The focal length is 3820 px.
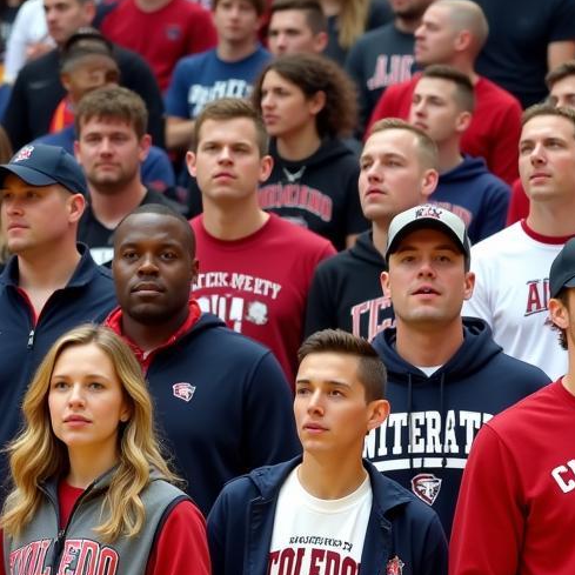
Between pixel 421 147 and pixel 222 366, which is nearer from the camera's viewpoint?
pixel 222 366

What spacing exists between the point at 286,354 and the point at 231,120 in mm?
767

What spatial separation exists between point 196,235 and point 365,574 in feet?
11.7

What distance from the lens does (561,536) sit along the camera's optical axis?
8336mm

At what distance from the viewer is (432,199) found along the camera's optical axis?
13.1 metres

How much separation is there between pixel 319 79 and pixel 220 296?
2.08 meters

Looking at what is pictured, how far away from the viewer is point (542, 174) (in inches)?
445

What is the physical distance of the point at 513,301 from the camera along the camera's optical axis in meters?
11.2

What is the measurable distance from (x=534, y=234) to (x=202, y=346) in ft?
5.74

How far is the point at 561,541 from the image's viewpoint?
8.34m

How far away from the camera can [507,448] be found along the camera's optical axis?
27.7 ft

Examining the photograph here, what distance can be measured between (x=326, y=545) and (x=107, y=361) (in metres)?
0.68

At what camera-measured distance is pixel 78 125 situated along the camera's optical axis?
12.8 metres

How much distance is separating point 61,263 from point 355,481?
7.35 ft

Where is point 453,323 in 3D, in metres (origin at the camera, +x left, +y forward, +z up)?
(-0.43, 9.97, -0.09)

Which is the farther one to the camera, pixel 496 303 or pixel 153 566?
pixel 496 303

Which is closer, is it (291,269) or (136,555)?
(136,555)

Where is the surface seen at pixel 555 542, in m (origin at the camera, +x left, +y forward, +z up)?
(-0.58, 8.34, -0.56)

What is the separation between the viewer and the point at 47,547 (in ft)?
28.4

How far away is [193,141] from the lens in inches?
561

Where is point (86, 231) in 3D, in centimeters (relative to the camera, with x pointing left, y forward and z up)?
(68, 1287, 19)
